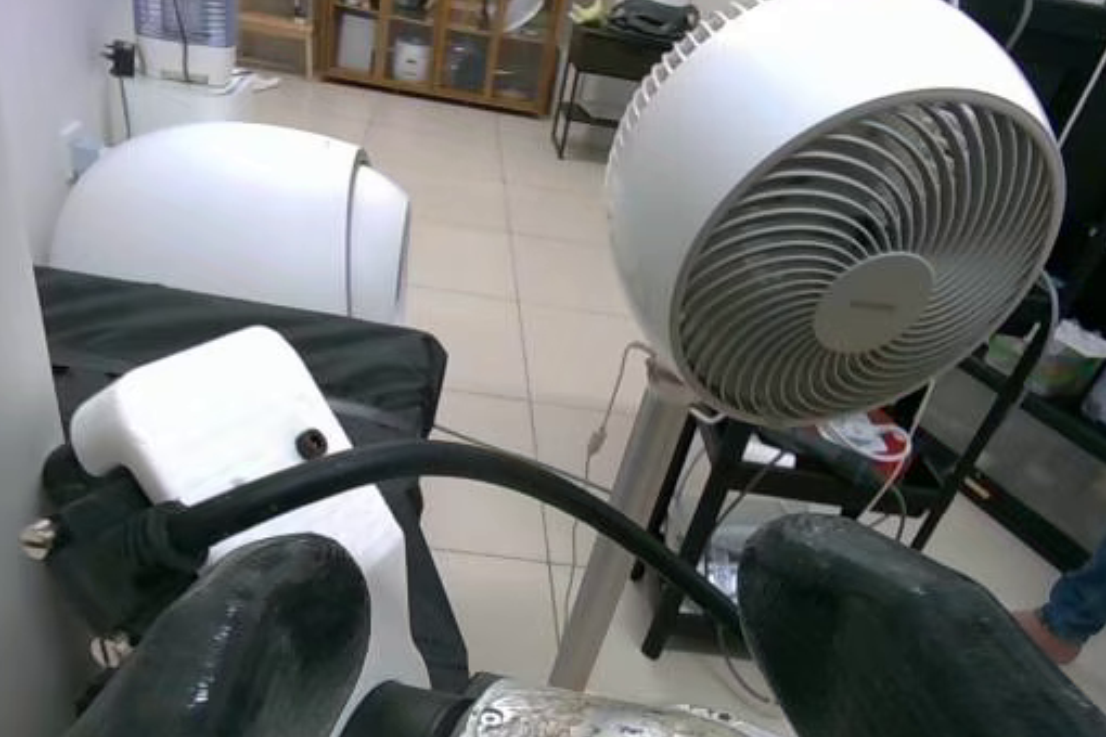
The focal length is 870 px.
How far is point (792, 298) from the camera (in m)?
0.514
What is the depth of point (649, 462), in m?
0.788
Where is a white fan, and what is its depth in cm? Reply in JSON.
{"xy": [836, 196], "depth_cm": 45.8}
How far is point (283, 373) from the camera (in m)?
0.144
